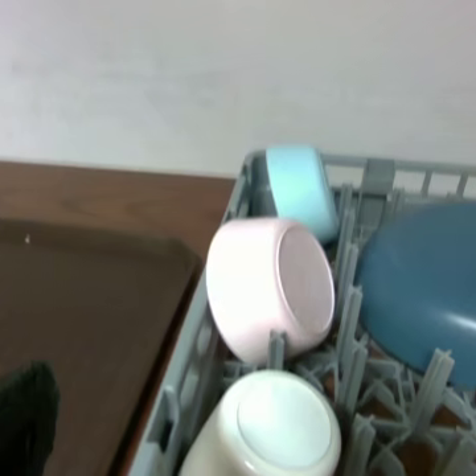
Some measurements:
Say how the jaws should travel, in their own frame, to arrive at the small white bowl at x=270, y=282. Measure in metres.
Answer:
0.005 m right / 0.079 m down / 0.181 m forward
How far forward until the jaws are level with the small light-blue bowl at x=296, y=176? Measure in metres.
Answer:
About 0.305 m
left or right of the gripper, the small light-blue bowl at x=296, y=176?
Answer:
Right
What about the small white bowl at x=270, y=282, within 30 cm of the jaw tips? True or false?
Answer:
True
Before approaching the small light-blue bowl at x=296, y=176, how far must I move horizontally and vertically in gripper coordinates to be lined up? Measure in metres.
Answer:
0.030 m right / 0.042 m down
